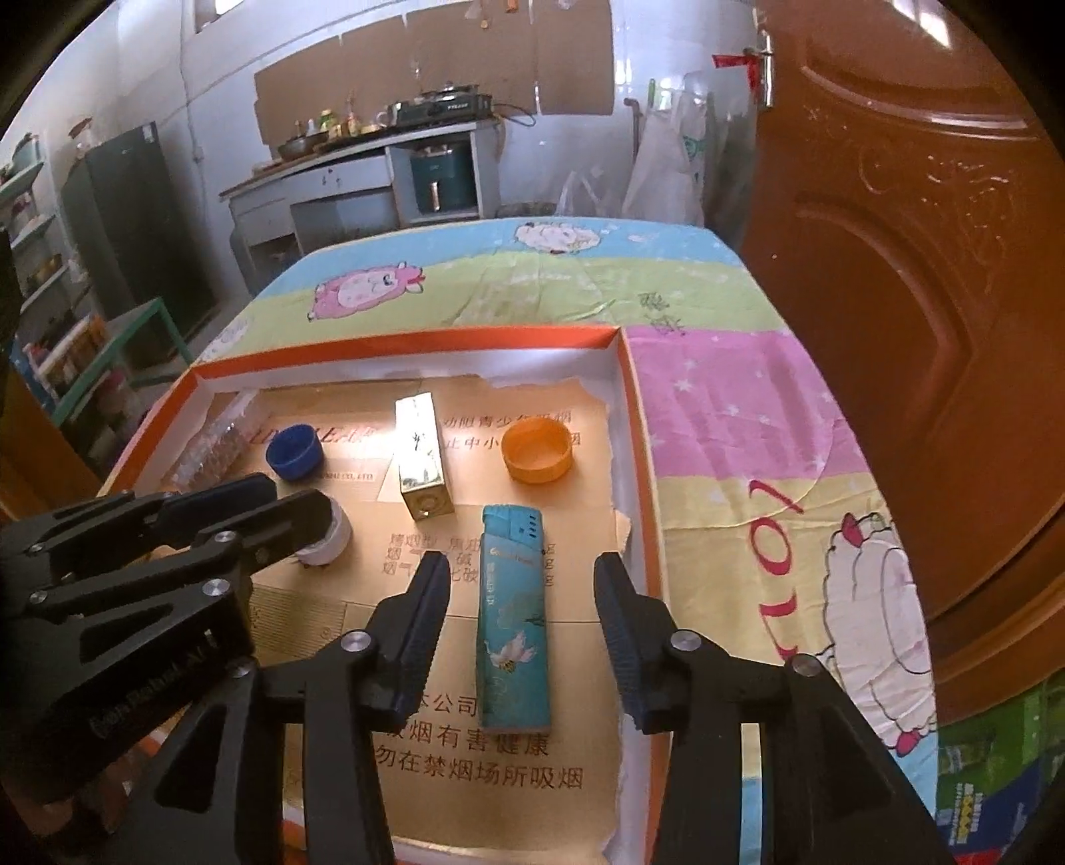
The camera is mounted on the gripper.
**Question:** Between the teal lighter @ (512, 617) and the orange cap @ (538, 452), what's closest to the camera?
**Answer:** teal lighter

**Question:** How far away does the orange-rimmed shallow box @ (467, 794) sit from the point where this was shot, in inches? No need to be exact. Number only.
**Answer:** 4

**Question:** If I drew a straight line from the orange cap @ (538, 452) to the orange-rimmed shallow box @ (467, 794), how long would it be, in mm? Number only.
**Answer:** 137

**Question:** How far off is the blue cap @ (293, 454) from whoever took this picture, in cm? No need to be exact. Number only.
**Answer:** 19

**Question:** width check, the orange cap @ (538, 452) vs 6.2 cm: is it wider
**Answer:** No

